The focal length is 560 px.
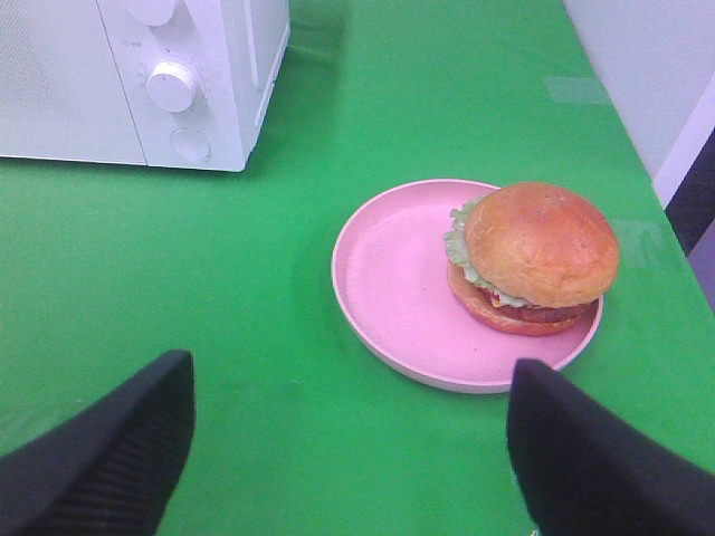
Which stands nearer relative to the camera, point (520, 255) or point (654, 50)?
point (520, 255)

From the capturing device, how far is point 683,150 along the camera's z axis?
541 mm

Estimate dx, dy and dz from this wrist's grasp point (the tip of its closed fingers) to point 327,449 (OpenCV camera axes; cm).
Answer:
(-2.0, 10.1, 24.6)

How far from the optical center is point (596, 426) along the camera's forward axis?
94mm

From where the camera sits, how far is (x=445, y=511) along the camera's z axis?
34.3 cm

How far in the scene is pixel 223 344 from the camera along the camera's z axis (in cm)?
41.5

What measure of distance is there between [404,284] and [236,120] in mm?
200

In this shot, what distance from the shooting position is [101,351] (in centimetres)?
40.9

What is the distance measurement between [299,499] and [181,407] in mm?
271

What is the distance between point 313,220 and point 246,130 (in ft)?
0.336

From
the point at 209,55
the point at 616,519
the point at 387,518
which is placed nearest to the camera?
the point at 616,519

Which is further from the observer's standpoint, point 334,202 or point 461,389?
point 334,202

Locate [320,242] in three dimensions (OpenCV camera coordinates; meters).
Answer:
(-0.033, -0.004, 0.488)

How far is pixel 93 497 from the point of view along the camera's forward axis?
68mm

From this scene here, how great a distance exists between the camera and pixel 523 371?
12.0 centimetres

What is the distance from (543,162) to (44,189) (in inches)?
19.12

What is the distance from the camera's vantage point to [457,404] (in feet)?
1.282

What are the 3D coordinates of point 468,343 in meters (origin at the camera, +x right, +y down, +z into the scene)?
(0.083, 0.072, 0.418)

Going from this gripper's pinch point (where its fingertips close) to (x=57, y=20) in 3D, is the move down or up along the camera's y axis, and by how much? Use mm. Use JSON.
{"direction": "up", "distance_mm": 199}

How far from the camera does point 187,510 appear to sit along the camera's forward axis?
339 millimetres

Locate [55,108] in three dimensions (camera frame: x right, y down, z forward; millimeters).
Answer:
(-256, -117, 478)

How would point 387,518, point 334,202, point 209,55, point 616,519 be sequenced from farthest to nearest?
point 334,202, point 209,55, point 387,518, point 616,519

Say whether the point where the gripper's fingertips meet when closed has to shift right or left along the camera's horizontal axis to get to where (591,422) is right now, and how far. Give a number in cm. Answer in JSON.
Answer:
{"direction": "right", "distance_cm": 3.9}

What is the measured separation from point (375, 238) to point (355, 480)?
201mm

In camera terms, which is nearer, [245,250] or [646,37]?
[245,250]

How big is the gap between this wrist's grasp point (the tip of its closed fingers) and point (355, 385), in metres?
0.285

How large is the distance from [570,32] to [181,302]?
0.641 meters
